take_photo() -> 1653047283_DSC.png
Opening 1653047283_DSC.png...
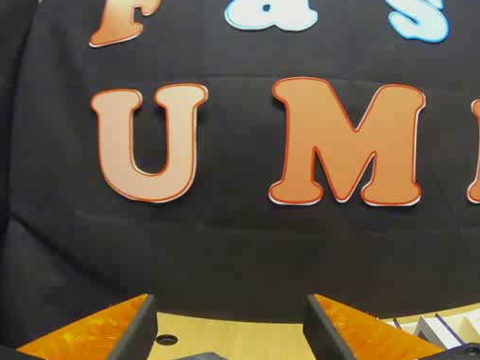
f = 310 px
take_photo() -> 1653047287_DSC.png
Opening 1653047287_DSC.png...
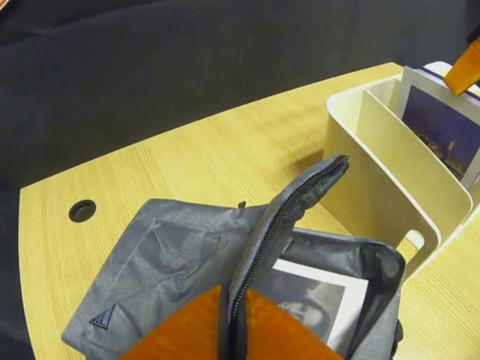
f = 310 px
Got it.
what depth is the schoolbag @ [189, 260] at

Approx. 406 mm.

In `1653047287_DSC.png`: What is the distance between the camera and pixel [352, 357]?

Approx. 265 mm.

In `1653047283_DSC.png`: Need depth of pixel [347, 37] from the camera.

Approx. 687 mm.

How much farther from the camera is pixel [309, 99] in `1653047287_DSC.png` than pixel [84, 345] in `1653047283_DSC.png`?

658 mm.

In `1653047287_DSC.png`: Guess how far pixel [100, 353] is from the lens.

Approx. 291 mm.

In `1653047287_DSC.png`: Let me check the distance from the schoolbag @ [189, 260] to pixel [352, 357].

Approx. 260 mm.

